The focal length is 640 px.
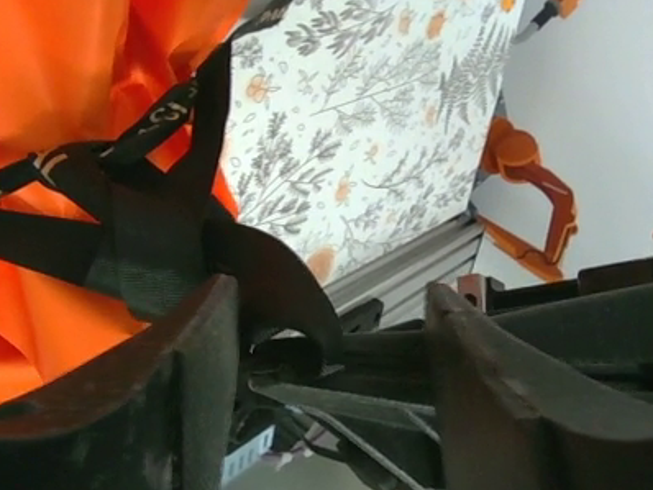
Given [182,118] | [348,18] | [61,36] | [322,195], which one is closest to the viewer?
[61,36]

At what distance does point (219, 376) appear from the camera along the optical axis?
12.5cm

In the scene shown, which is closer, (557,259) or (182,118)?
(182,118)

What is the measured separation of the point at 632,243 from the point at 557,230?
7.9 centimetres

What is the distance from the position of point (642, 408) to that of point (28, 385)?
223 mm

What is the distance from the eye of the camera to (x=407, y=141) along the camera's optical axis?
1.745ft

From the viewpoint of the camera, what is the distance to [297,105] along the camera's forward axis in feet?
1.32

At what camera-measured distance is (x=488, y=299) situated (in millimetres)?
213

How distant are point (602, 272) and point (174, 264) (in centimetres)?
12.5

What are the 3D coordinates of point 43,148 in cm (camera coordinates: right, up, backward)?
(-9.5, 3.3, -21.3)

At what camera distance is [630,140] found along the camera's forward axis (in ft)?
2.08

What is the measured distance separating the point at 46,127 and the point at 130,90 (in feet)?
0.11

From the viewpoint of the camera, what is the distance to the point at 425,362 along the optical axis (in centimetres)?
14.8

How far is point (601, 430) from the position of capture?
6.2cm

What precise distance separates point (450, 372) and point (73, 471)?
0.224 ft

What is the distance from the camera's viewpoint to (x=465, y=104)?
0.58 metres

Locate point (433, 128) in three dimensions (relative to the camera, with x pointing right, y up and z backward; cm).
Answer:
(9.4, 10.2, -55.9)

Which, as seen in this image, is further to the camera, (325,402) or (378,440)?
(378,440)

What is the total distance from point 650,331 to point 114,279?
5.74 inches

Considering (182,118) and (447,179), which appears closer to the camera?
(182,118)

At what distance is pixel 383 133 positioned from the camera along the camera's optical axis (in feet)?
1.63

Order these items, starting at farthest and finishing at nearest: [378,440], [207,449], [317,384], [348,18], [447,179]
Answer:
[447,179] → [348,18] → [378,440] → [317,384] → [207,449]

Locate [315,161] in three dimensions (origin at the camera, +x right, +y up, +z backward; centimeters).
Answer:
(-0.7, 5.9, -44.6)
